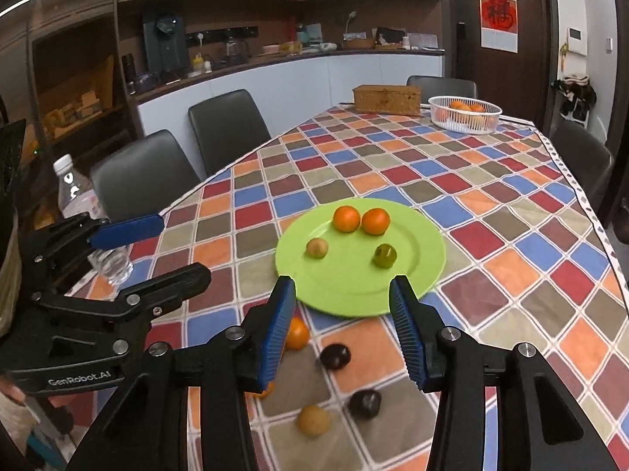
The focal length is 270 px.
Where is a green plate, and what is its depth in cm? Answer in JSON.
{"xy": [344, 284], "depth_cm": 31.2}
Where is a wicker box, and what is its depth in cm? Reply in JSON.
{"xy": [392, 99], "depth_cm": 92.5}
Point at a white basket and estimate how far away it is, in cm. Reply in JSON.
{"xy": [450, 119], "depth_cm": 79.2}
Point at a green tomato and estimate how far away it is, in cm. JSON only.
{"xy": [385, 255], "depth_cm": 31.8}
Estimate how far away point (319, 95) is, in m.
1.89
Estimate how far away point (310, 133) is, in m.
0.83
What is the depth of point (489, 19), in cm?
156.9
